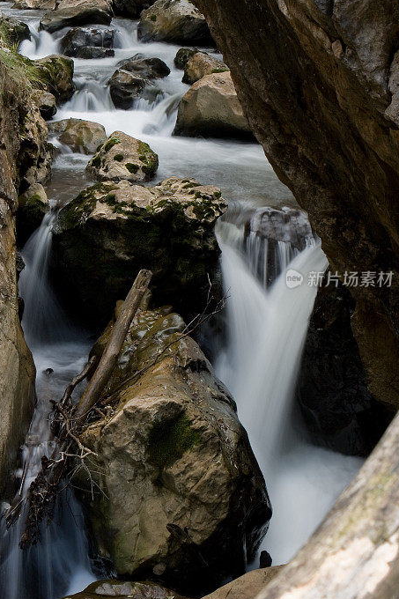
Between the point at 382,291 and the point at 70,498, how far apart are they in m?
2.86

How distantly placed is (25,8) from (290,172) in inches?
693

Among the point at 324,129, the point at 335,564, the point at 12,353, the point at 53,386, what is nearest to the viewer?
the point at 335,564

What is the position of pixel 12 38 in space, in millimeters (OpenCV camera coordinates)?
(-4254, -5949, 12972)

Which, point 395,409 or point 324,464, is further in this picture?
point 324,464

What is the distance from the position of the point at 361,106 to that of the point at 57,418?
3528 mm

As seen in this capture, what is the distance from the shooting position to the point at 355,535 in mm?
1257

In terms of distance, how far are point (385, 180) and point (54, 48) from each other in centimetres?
1383

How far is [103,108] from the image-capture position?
1131 centimetres

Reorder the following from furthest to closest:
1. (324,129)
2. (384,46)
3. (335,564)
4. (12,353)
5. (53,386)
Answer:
1. (53,386)
2. (12,353)
3. (324,129)
4. (384,46)
5. (335,564)

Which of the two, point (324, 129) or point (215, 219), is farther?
point (215, 219)

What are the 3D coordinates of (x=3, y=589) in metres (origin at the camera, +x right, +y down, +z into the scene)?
(-1.39, 2.05, 4.17)

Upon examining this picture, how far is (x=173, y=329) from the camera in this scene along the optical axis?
5.32 meters

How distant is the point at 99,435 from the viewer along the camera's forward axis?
4321 millimetres

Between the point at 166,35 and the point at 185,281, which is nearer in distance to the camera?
the point at 185,281

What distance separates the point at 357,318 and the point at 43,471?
2703 mm

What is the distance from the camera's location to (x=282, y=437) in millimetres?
5834

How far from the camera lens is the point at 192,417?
4276mm

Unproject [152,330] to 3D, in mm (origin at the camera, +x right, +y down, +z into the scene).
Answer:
(-430, 287, 5359)

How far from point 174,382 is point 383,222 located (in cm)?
203

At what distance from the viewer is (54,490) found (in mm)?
4420

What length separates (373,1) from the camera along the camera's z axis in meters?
2.39

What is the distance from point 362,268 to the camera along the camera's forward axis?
4194 millimetres
